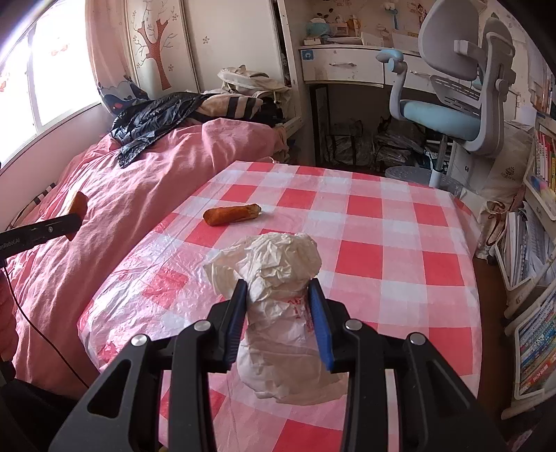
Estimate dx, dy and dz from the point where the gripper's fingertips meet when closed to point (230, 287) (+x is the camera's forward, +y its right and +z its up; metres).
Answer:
(0.009, -0.033, 0.000)

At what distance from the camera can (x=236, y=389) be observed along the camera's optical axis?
0.15 metres

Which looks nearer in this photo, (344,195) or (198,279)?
(198,279)

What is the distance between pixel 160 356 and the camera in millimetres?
62

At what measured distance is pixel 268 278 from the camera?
108mm

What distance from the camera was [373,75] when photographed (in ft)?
2.40

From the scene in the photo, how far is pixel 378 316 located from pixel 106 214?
0.47m

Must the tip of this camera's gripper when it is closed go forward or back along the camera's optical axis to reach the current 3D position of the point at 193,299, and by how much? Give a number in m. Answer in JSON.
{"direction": "forward", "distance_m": 0.100}

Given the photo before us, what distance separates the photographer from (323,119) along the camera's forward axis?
4.260 feet

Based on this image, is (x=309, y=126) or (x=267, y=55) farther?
(x=309, y=126)

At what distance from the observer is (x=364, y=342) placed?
0.07 meters

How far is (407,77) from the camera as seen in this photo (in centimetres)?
66.4

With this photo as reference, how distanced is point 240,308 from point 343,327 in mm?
47

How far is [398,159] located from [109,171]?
4.808 feet

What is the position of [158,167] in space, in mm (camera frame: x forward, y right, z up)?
(445, -289, 161)

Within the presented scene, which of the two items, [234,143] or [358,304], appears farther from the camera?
[234,143]

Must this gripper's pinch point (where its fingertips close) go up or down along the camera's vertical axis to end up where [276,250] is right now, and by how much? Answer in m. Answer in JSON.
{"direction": "up", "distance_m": 0.027}

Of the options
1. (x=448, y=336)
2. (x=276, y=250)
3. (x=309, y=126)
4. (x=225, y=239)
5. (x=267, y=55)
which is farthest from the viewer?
(x=309, y=126)

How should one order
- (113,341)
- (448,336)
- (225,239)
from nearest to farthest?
(448,336) < (113,341) < (225,239)

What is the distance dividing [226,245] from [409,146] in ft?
4.45

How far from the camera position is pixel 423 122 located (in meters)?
0.47

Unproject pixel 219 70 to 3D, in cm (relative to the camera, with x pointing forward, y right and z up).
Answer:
(94.9, -34.0, 95.5)

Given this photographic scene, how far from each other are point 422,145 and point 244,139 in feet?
4.01

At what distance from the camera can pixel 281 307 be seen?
100 mm

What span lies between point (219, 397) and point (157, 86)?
1.74 m

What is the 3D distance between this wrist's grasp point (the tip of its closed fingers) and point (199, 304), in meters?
0.14

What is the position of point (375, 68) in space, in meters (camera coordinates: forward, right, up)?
(0.704, 0.459, 0.779)
